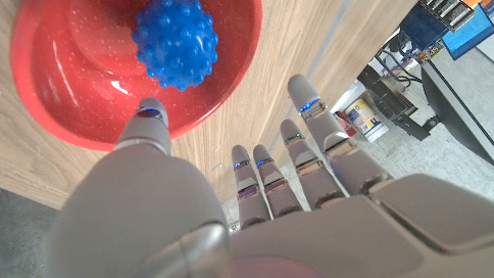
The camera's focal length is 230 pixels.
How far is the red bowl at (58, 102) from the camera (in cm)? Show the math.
True span ≈ 15.6 cm
Opposite edges: (11, 55), (253, 55)
Span in the image = 253 - 11 = 242 px
Depth = focal length × true span / span in the image = 230 × 15.6 / 242 = 14.8 cm
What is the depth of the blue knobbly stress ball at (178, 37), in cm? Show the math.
True span ≈ 5.0 cm
Opposite edges: (147, 69), (204, 12)
Span in the image = √((204 - 147)² + (69 - 12)²) = 81 px
Depth = focal length × true span / span in the image = 230 × 5.0 / 81 = 14.2 cm
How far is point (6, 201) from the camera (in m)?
0.919
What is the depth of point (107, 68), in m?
0.188
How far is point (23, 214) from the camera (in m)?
0.916
